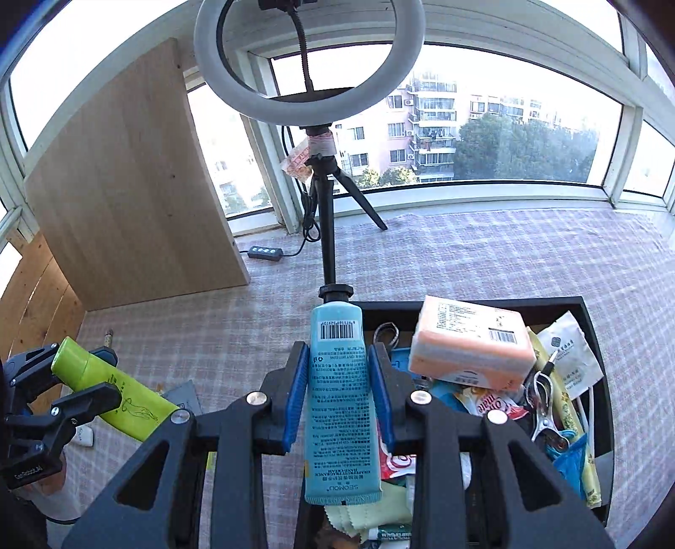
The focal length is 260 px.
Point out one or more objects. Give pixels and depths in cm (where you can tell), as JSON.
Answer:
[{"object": "light blue tube", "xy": [340, 401], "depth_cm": 10.1}, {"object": "flat sachet", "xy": [186, 395], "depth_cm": 30.0}, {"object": "green tube", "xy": [140, 411]}, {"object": "orange-and-white pack", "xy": [471, 342], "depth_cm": 19.0}]

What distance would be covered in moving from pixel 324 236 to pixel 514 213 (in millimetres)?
391

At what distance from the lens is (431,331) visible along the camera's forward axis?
20.1 centimetres

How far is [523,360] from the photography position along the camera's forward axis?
0.559ft

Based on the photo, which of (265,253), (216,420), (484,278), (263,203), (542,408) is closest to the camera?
(216,420)

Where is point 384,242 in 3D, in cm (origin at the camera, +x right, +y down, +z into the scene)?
(7.7, -6.5, 42.3)

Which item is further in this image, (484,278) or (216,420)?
(484,278)

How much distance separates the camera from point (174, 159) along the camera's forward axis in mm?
275

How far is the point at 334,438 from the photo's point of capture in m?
0.092

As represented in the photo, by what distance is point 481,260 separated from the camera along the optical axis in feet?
1.198

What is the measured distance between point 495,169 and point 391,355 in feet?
1.455

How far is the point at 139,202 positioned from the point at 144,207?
0.013m

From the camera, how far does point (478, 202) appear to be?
45.3 centimetres

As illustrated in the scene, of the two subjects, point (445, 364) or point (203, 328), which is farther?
point (203, 328)

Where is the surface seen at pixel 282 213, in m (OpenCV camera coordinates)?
(-0.096, -0.120, 0.438)

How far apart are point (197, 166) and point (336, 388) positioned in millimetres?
327

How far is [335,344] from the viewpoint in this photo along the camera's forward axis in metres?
0.112

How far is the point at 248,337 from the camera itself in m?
0.349
